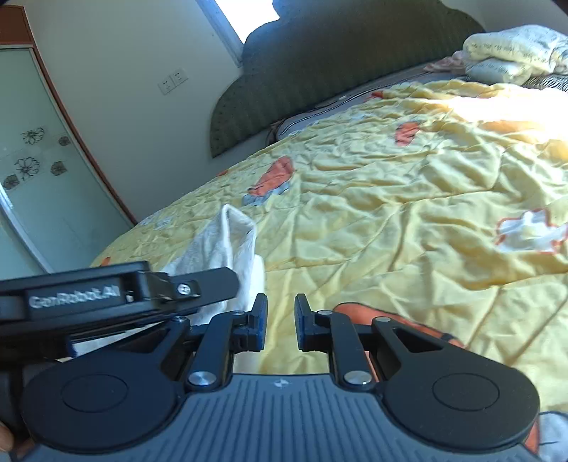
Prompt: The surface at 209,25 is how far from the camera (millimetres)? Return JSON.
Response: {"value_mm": 1081}

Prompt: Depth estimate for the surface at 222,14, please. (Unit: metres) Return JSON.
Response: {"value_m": 1.079}

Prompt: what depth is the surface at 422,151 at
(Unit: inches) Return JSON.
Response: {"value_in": 11.6}

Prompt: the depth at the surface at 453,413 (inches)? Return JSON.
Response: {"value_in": 1.5}

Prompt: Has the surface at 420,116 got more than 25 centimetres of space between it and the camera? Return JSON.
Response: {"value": true}

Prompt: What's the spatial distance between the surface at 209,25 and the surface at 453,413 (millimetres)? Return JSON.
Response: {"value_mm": 1653}

